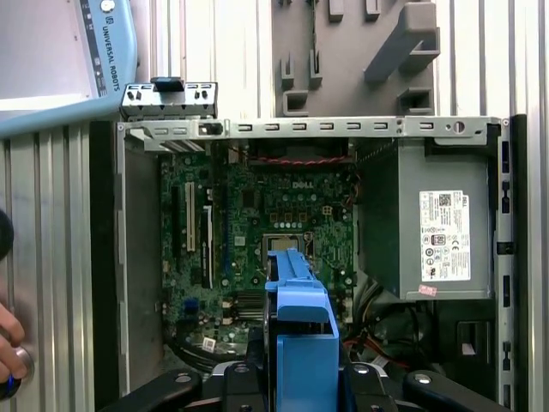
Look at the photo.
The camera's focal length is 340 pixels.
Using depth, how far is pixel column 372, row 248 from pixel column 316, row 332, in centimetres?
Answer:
Straight line: 27.9 cm.
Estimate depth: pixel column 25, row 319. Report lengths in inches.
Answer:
17.7 in or so.
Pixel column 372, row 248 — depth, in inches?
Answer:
I'd say 14.9 in.
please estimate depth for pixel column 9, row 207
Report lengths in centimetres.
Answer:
Looks like 44.6 cm.
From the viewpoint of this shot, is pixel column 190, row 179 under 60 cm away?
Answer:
Yes
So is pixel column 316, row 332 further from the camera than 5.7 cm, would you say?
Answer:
Yes
